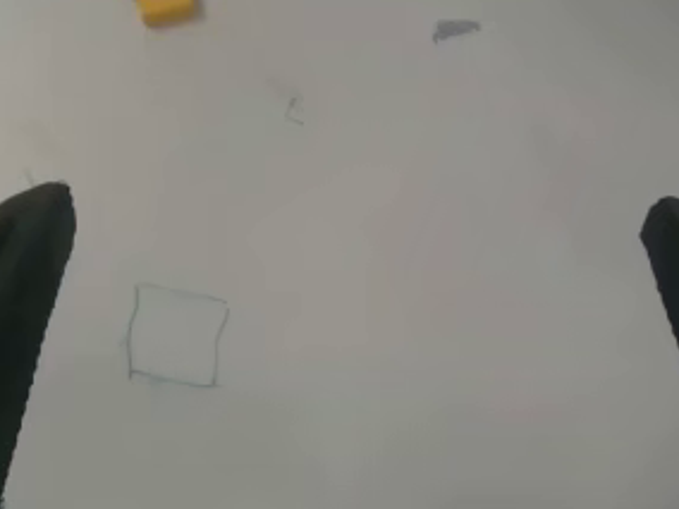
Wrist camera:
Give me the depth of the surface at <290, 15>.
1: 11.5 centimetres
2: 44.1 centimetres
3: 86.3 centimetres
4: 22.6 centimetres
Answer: 2: 44.1 centimetres
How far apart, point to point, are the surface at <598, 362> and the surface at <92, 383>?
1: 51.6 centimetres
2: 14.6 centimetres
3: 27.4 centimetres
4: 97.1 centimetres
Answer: 3: 27.4 centimetres
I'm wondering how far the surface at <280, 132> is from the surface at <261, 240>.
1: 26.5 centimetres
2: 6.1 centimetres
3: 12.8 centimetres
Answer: 2: 6.1 centimetres
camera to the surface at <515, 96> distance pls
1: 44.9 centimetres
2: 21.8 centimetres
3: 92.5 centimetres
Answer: 1: 44.9 centimetres
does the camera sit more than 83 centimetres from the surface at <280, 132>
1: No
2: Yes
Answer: 1: No
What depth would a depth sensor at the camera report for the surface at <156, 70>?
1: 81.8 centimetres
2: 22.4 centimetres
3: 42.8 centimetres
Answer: 3: 42.8 centimetres
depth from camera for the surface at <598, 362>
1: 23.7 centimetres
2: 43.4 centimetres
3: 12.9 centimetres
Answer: 2: 43.4 centimetres
